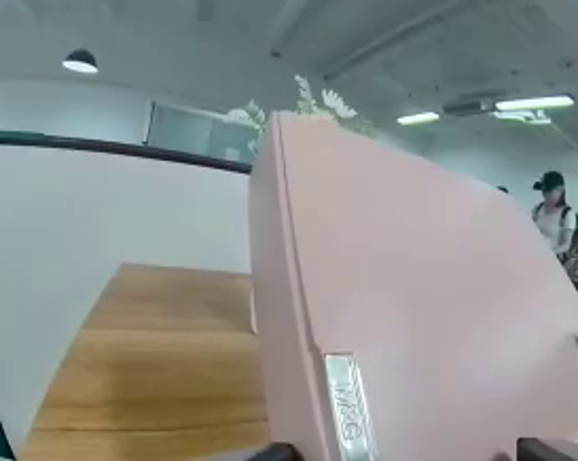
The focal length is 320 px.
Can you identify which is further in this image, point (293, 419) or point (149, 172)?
point (149, 172)

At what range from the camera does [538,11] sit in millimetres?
2256

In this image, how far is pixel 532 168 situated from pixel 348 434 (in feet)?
18.85

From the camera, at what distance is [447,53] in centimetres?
385.3

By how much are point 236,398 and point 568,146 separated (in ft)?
18.80

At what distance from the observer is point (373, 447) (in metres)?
0.07

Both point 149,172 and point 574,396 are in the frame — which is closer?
point 574,396

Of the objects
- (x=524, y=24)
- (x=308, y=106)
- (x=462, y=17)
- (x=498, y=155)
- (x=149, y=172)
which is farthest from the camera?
(x=498, y=155)

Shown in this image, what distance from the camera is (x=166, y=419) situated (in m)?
0.26

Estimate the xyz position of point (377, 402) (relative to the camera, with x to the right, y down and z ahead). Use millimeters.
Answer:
(21, 45, 74)

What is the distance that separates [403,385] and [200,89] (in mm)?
6073

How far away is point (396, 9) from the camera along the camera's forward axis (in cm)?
344.3

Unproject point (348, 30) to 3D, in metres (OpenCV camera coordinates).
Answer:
(0.673, -2.901, 4.344)

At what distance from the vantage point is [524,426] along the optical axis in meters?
0.07

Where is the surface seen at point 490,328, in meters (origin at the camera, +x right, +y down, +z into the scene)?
(0.070, 0.034, 0.093)

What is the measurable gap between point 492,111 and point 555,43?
1492 millimetres

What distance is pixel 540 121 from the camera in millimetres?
3438

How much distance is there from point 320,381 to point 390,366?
2.2 centimetres

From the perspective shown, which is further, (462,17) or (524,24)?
(462,17)

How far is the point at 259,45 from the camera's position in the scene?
18.180 feet

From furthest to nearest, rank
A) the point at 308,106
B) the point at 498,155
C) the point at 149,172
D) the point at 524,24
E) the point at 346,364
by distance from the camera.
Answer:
the point at 498,155 > the point at 524,24 > the point at 149,172 > the point at 308,106 > the point at 346,364

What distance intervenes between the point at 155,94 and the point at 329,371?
19.955 ft

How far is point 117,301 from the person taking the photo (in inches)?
19.26
